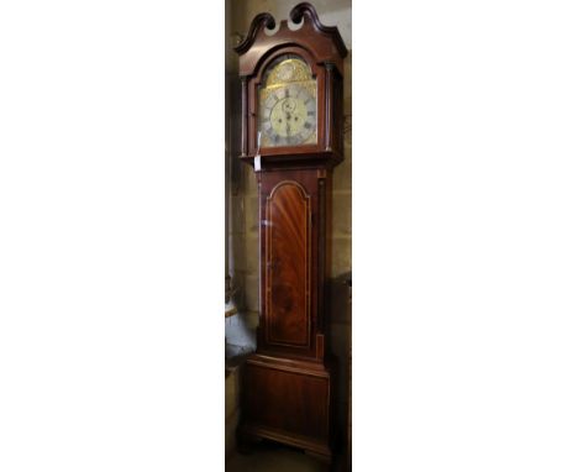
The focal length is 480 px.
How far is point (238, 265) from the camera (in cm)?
278.2
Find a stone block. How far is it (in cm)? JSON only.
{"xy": [341, 214], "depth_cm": 251.8}
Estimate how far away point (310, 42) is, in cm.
216.0
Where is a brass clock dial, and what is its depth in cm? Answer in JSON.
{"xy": [288, 105], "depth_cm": 223.1}
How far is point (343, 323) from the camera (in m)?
2.537
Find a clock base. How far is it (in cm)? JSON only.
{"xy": [288, 404], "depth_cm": 235.3}
